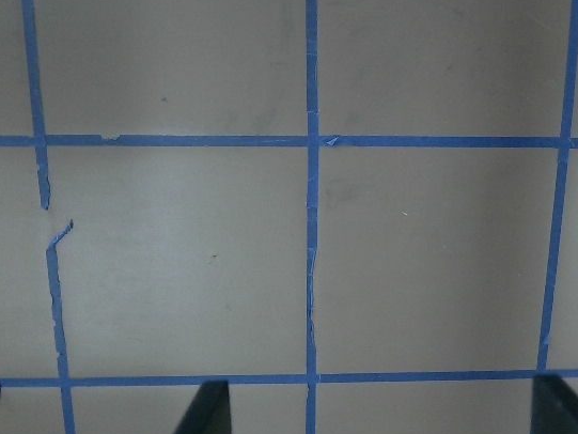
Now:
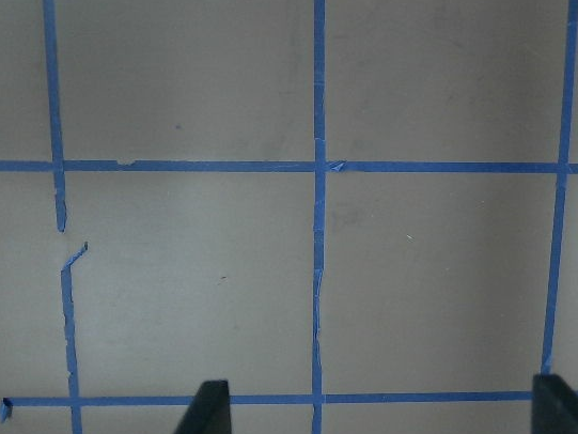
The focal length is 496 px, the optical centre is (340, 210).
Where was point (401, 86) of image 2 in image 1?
[397, 56]
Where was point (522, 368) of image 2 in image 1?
[520, 347]
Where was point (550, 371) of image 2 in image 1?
[548, 352]
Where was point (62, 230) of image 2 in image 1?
[46, 207]
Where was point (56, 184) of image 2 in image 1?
[38, 160]
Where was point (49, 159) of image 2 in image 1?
[31, 134]
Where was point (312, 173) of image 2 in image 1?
[304, 148]
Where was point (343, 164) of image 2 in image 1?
[337, 138]
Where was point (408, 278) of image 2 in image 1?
[404, 256]
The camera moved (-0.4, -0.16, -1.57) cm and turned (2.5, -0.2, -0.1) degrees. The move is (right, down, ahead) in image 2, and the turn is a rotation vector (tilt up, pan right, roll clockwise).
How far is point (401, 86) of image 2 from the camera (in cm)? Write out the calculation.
Match in image 1: (397, 56)
Lens distortion: small
Without the rotation = (397, 56) rotated by (-2.5, 0.2, 0.1) degrees = (398, 79)
Shift in y = 79 - 86 = -7 px, too small to triangulate
Estimated depth ~ 46.5 cm
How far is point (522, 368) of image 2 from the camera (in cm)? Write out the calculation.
Match in image 1: (520, 347)
Lens distortion: small
Without the rotation = (520, 347) rotated by (-2.5, 0.2, 0.1) degrees = (524, 371)
Shift in y = 371 - 368 = 3 px, too small to triangulate
Estimated depth ~ 51.3 cm
